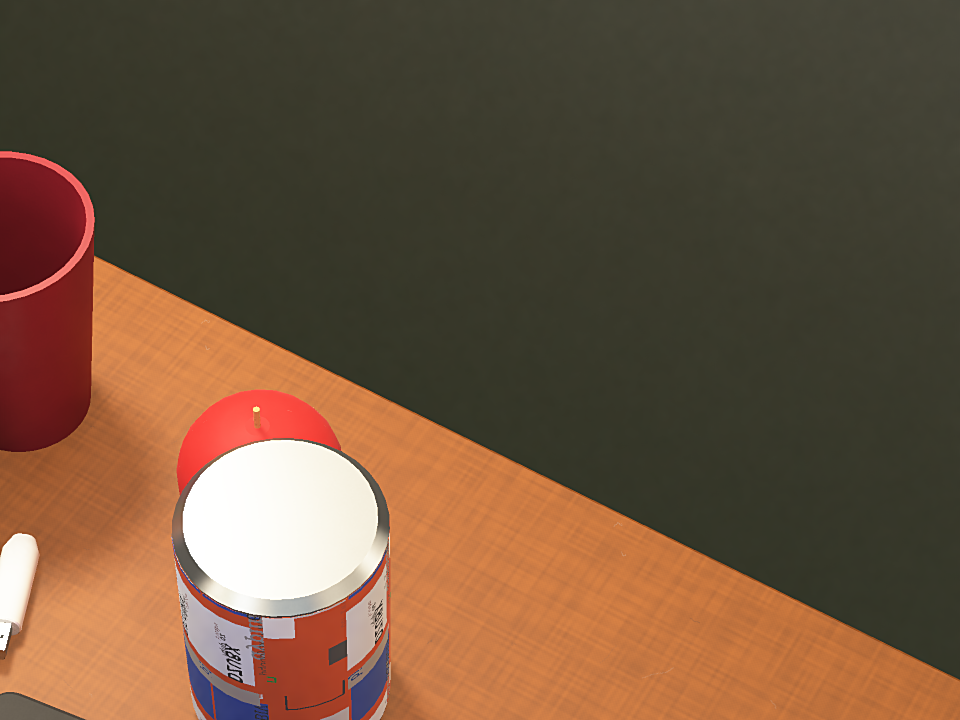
distance camera to the can at column 284, row 584 (metres)	0.82
the spot at pixel column 56, row 242 vs the spot at pixel column 246, row 571 closest	spot at pixel column 246, row 571
which farther the spot at pixel column 359, row 635 vs the spot at pixel column 549, row 338	spot at pixel column 549, row 338
Euclidean the spot at pixel column 56, row 242–the can at column 284, row 584 (metres)	0.22
